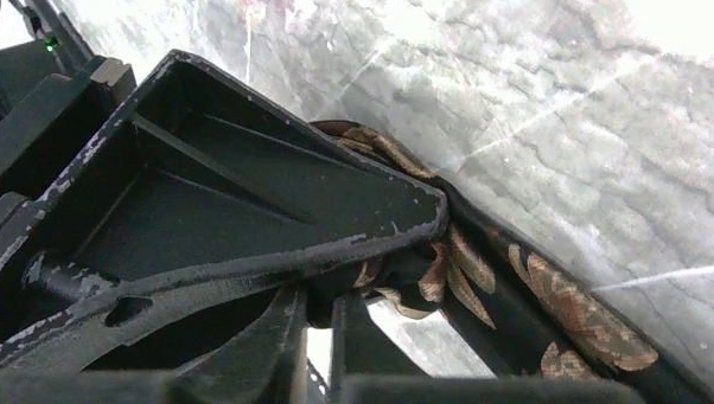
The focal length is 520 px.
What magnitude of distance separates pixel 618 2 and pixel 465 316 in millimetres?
88

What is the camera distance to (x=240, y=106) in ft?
0.441

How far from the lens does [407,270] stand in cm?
14.0

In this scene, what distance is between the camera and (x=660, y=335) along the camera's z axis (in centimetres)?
10.8

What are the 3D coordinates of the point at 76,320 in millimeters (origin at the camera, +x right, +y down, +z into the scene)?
(-52, 22, 93)

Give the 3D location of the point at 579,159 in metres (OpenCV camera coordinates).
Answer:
(0.045, -0.009, 0.105)

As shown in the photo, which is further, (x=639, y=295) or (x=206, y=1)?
(x=206, y=1)

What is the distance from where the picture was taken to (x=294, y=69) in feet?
0.580

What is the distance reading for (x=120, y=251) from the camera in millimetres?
114

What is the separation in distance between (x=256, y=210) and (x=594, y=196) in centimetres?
7.6

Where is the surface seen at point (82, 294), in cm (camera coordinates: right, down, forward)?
(-5.3, 1.8, 9.8)

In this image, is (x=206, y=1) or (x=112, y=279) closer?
(x=112, y=279)

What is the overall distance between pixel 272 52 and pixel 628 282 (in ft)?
0.445

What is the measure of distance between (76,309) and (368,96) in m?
0.095

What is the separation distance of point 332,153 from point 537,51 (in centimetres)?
5.6

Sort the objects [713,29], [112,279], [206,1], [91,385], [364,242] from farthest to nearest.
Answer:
[206,1] > [364,242] > [112,279] > [713,29] > [91,385]

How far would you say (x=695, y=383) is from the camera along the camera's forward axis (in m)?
0.105

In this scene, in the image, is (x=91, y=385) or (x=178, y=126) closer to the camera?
(x=91, y=385)

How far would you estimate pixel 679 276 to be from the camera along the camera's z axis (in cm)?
9.9

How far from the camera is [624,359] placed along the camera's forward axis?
110 mm

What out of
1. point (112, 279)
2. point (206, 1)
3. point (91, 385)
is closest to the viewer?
point (91, 385)

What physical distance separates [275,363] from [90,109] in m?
0.087

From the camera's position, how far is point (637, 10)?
85 millimetres
